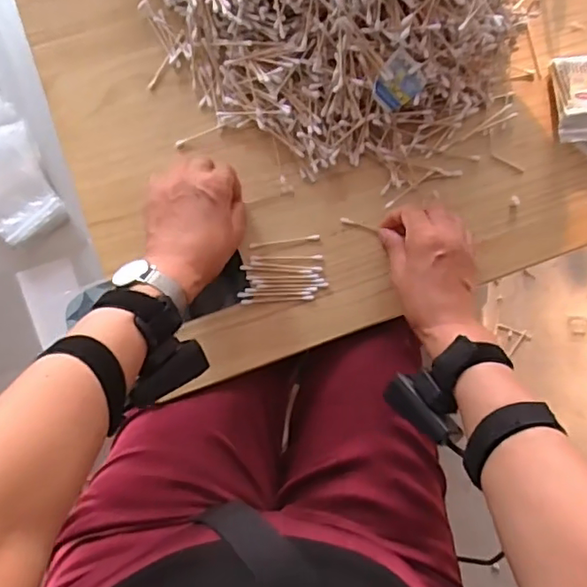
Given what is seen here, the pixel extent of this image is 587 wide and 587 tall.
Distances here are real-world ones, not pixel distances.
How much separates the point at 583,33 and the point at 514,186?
20.5cm

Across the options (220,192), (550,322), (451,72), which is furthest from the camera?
(550,322)

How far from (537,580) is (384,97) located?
0.421 m

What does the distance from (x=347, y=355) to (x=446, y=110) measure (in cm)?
27.9

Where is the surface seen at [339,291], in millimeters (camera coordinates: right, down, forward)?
(46, -2, 564)

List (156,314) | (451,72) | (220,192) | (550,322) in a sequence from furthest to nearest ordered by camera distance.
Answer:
(550,322)
(451,72)
(220,192)
(156,314)

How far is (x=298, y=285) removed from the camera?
564 millimetres

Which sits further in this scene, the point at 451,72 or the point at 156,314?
the point at 451,72

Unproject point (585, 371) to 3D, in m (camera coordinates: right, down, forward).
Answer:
(0.602, 0.161, 1.156)

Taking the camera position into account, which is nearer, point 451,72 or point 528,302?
point 451,72

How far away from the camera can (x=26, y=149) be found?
24.00 inches

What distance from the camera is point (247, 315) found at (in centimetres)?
55.6

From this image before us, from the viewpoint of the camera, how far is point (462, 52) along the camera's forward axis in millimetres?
549

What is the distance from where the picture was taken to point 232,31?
0.570 m

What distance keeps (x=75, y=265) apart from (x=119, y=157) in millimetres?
133

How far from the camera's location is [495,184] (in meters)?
0.601

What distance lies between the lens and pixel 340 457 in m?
0.535

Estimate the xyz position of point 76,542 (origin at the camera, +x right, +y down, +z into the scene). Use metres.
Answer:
(-0.189, 0.217, 0.488)

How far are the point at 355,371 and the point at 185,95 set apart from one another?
338mm

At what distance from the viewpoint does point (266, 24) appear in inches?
21.98

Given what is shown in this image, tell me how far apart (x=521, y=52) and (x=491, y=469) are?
0.465 metres

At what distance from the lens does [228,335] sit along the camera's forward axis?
1.806 feet

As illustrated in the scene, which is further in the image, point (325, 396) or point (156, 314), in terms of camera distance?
point (325, 396)
